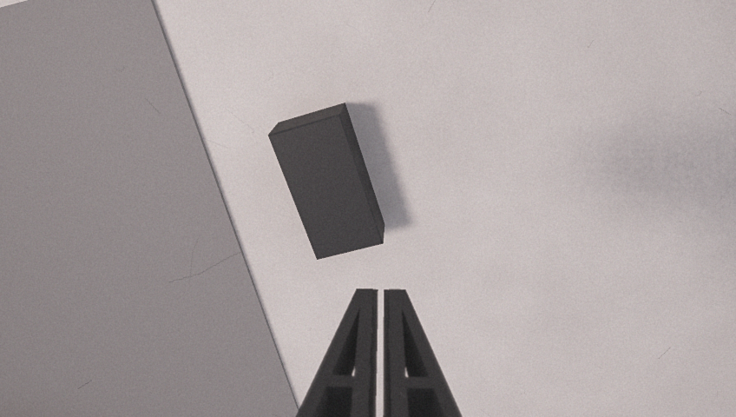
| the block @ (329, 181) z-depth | 173 mm |
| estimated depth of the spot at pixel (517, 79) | 172 mm |
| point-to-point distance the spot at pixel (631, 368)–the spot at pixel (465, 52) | 146 mm |
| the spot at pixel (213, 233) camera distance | 200 mm |
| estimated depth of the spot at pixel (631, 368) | 216 mm |
